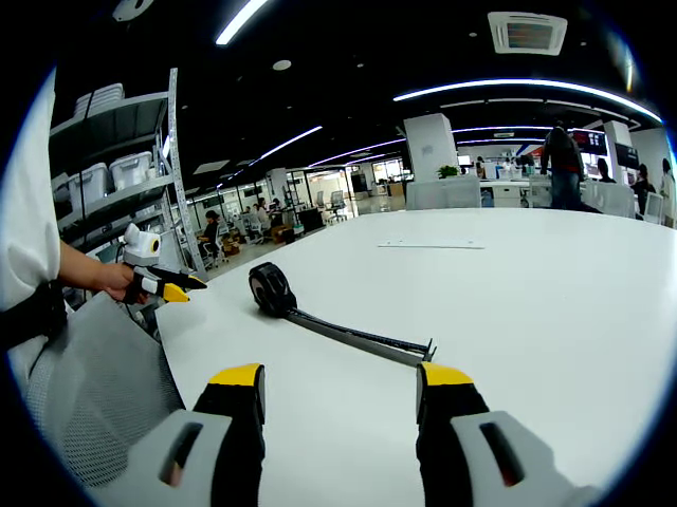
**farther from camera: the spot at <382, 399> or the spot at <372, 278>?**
the spot at <372, 278>

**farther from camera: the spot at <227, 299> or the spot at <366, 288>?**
the spot at <227, 299>

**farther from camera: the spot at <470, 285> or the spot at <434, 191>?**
the spot at <434, 191>

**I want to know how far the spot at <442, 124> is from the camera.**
around 419.7 centimeters

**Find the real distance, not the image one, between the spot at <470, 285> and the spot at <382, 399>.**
around 23.8 centimeters

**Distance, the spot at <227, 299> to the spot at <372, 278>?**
around 33.5 centimeters

